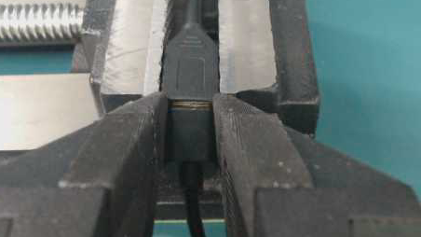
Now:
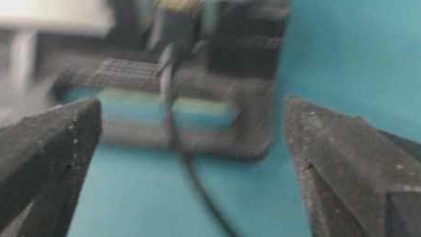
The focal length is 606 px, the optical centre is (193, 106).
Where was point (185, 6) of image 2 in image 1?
[200, 108]
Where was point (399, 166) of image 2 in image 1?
on the gripper
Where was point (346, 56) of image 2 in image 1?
[381, 133]
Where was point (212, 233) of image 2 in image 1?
out of view
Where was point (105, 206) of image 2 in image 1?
out of view
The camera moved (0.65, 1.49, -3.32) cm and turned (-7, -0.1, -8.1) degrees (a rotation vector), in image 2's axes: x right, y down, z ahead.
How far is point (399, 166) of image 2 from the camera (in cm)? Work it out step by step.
Match in image 1: it moves with the camera, so can't triangulate
Depth ≈ 9.7 cm
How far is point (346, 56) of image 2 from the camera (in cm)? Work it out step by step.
Match in image 1: (381, 133)
Lens distortion: small
Without the rotation = (381, 133) rotated by (7, 0.1, 8.1) degrees = (382, 85)
Disparity in x = 382 - 346 = 36 px
Pixels from centre = 382 - 193 = 189 px
Depth = (focal length · move right - pixels from centre · move ahead) / disparity = (606 · 0.65 - 189 · (-3.32)) / 36 = (393.9 - (-627.48)) / 36 = 1021.38 / 36 = 28.4 cm
